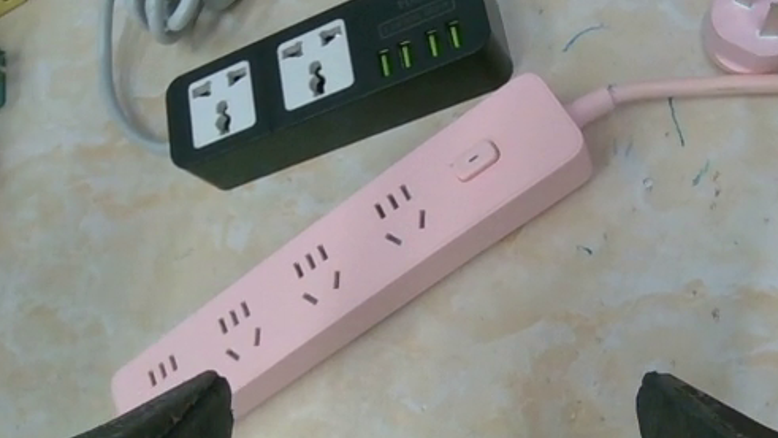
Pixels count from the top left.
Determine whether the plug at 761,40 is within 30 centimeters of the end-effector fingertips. Yes.
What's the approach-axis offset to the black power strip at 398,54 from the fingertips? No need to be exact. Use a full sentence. Only counting the approach direction, the black power strip is forward of the fingertip plane by 18 centimeters.
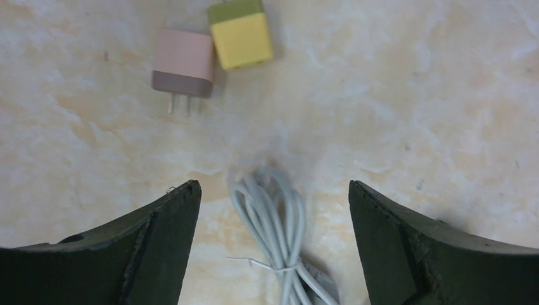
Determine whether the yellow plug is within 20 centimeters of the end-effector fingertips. Yes.
